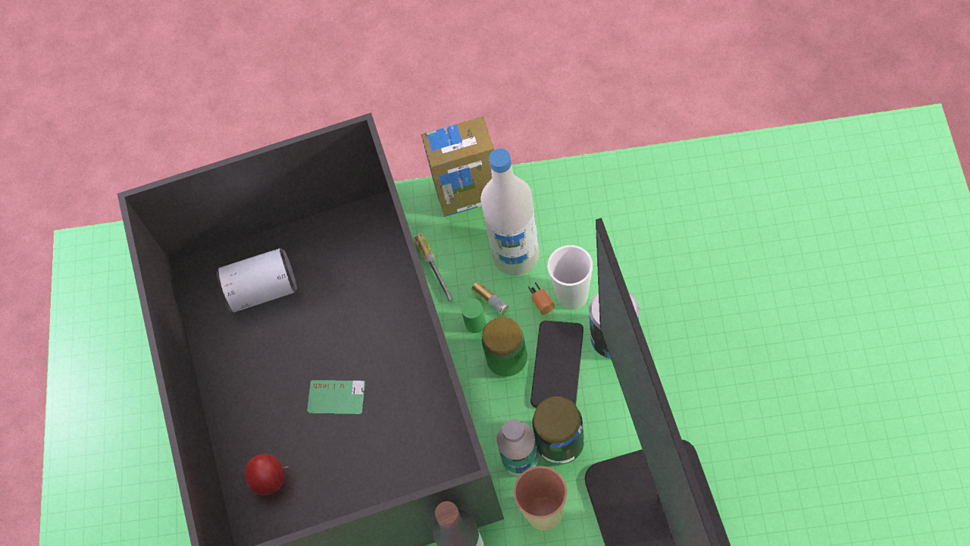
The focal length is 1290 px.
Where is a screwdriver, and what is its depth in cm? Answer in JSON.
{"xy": [430, 259], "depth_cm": 206.9}
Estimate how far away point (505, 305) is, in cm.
201.7
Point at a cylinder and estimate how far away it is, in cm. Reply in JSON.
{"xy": [473, 315], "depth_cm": 197.1}
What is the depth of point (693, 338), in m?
1.981
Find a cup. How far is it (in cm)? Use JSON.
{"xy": [571, 271], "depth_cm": 200.6}
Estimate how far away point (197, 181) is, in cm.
195.5
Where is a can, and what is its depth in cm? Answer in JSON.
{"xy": [256, 280], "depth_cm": 201.6}
